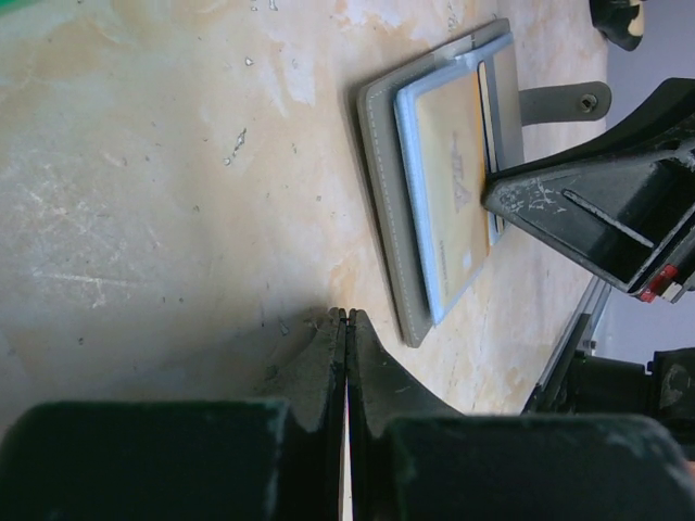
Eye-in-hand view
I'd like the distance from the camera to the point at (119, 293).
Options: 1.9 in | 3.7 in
3.7 in
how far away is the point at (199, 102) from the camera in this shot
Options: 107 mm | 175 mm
107 mm
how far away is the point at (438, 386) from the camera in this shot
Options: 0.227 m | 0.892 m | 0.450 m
0.227 m
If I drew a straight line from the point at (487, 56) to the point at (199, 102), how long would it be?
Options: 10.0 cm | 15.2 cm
15.2 cm
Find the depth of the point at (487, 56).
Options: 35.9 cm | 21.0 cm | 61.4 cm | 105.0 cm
21.0 cm
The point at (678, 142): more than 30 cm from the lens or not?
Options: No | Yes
No
